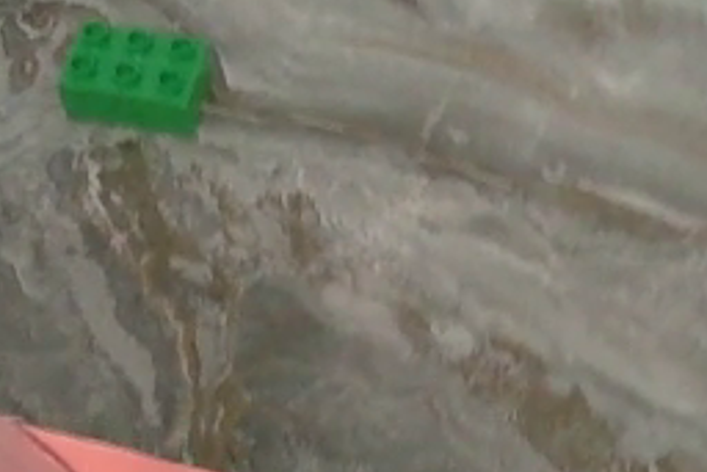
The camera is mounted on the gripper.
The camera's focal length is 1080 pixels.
Okay, and how long is the green block? No need to be exact.
5 cm
I'm curious how wide the green block is. No need to be exact.
4 cm
